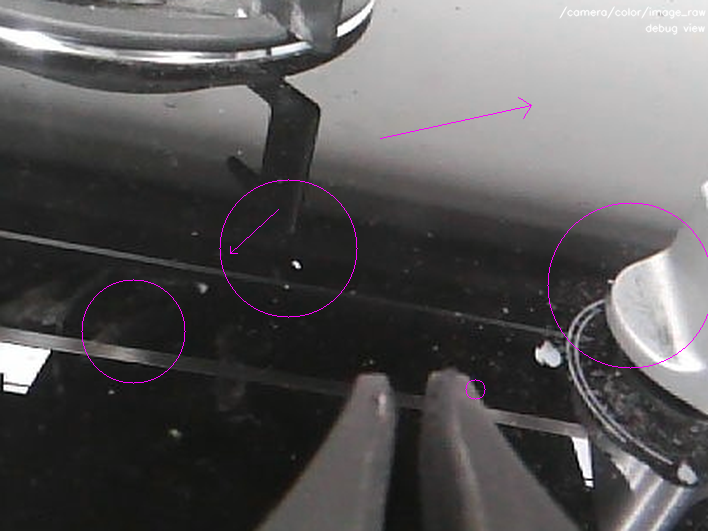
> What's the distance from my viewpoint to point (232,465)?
15.4 centimeters
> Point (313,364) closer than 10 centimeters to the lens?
nope
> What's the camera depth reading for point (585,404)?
17.9 centimeters
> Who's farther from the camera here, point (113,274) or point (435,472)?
point (113,274)
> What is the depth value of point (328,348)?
17.9 centimeters
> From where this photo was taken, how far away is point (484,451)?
9.2 centimeters
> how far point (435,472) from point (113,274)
10.7 centimeters
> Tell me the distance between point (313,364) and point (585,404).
5.7 centimeters
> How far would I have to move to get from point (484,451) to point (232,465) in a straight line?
7.3 centimeters
